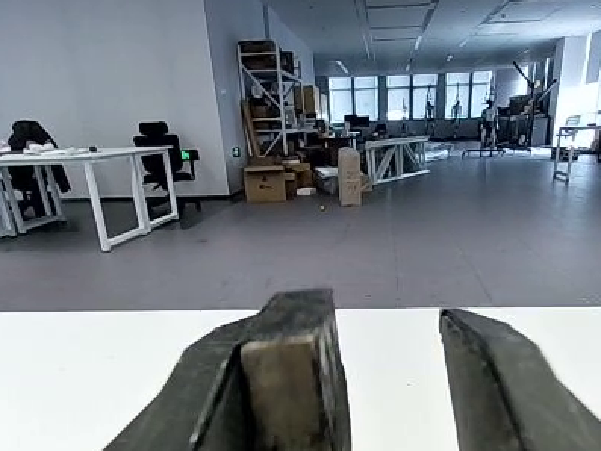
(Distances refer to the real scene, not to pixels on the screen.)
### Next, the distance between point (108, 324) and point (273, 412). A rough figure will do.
The Euclidean distance from point (108, 324) to point (273, 412) measures 16 inches.

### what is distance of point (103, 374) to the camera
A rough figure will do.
The camera is separated from point (103, 374) by 14 inches.

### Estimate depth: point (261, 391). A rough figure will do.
The camera sees point (261, 391) at a depth of 3 inches.

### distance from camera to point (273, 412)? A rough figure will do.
The distance between the camera and point (273, 412) comes out to 3 inches.

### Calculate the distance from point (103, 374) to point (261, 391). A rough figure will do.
In the real scene, point (103, 374) and point (261, 391) are separated by 13 inches, point to point.

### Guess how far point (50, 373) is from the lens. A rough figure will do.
The z-distance from the camera to point (50, 373) is 14 inches.

